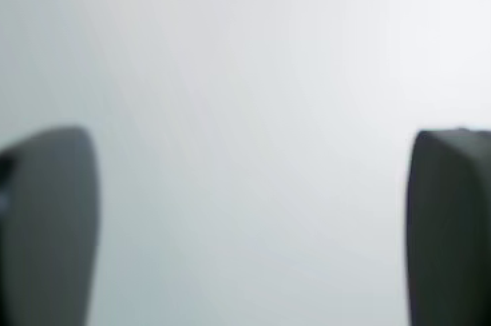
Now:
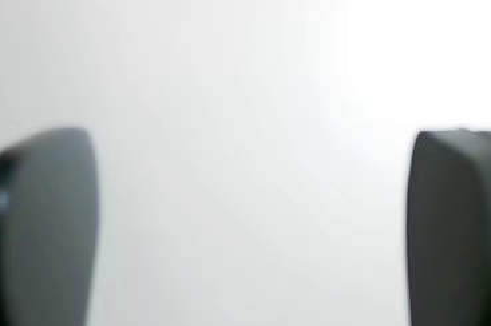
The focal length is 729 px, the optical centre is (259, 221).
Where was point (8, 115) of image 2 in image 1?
[32, 125]
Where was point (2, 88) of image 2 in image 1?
[25, 96]
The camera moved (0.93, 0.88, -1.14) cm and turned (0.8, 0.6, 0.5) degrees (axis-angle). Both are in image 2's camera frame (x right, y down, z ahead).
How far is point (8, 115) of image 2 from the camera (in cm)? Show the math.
In image 1: (32, 125)
Lens distortion: small
Corrected for the turn = (32, 125) rotated by (-0.8, -0.6, -0.5) degrees = (23, 137)
Parallax in y = 137 - 115 = 22 px
Pixels from centre = 137 - 221 = -84 px
Depth = (focal length × move down - pixels from centre × move ahead) / parallax = (729 × 0.88 - (-84) × (-1.14)) / 22 = (641.52 - 95.76) / 22 = 545.76 / 22 = 24.8 cm
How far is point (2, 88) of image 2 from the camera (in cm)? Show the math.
In image 1: (25, 96)
Lens distortion: small
Corrected for the turn = (25, 96) rotated by (-0.8, -0.6, -0.5) degrees = (16, 108)
Parallax in y = 108 - 88 = 20 px
Pixels from centre = 108 - 221 = -113 px
Depth = (focal length × move down - pixels from centre × move ahead) / parallax = (729 × 0.88 - (-113) × (-1.14)) / 20 = (641.52 - 128.82) / 20 = 512.7 / 20 = 25.6 cm
